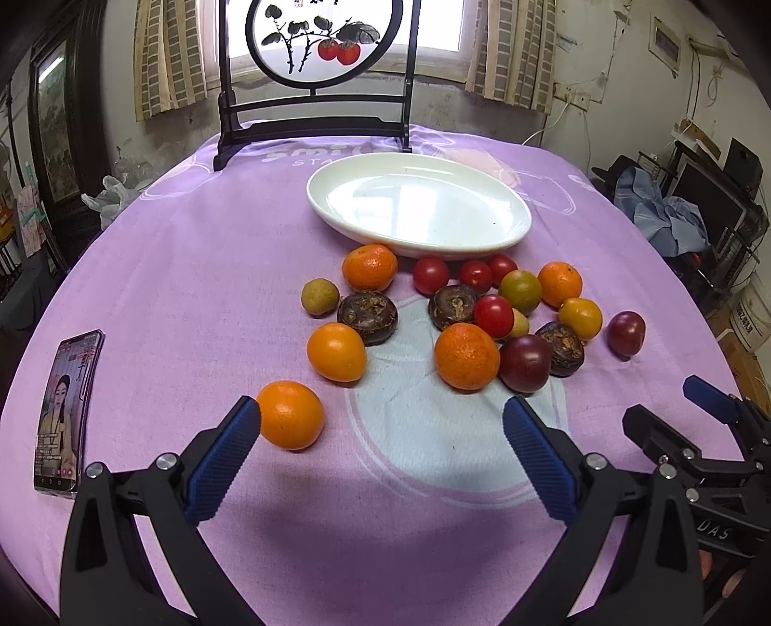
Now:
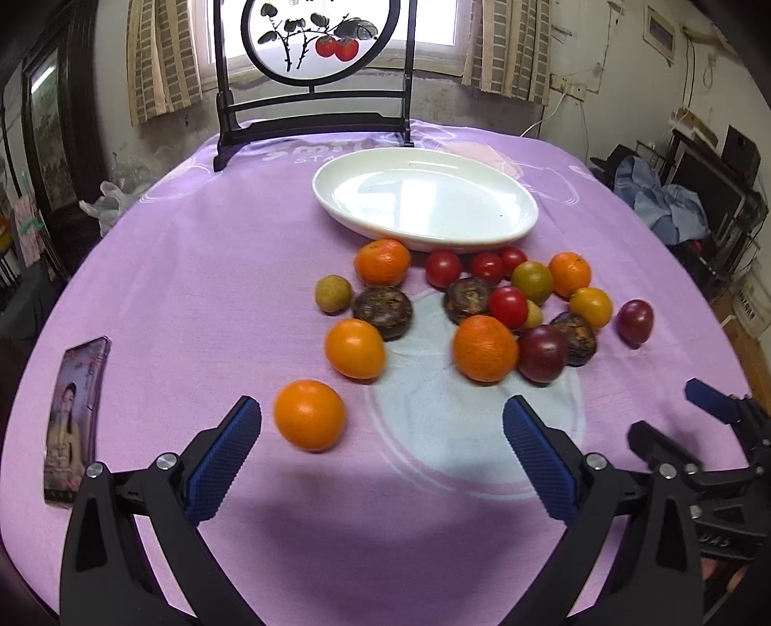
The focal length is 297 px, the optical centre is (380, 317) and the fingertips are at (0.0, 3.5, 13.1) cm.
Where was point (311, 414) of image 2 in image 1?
[289, 415]
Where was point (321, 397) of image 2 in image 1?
[300, 399]
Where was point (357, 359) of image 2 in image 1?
[339, 362]
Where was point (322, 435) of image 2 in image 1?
[299, 435]
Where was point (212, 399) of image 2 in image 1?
[198, 397]
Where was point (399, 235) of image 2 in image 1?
[388, 240]
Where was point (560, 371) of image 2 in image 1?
[544, 381]
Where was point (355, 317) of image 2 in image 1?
[339, 321]
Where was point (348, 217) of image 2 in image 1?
[339, 221]
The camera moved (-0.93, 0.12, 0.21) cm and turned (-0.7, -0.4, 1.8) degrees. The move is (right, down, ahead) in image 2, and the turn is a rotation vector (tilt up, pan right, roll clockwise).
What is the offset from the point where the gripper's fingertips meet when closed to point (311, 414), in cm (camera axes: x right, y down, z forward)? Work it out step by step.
In image 1: (289, 415)
Lens distortion: too large to triangulate
Estimated depth ≈ 13.6 cm
Right of the camera ≈ -3.4 cm
Down from the camera ≈ 4.7 cm
From the fingertips = (right, down, depth) - fingertips = (-3.4, 4.7, 13.6) - (0.0, 3.5, 13.1) = (-3.4, 1.2, 0.5) cm
Would the fingertips close on that exact spot? maybe
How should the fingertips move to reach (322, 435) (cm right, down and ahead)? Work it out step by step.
In image 1: (299, 435)
Lens distortion: too large to triangulate
Estimated depth ≈ 13.7 cm
Right of the camera ≈ -2.9 cm
Down from the camera ≈ 5.9 cm
From the fingertips = (right, down, depth) - fingertips = (-2.9, 5.9, 13.7) - (0.0, 3.5, 13.1) = (-2.9, 2.4, 0.6) cm
Would the fingertips close on that exact spot? no
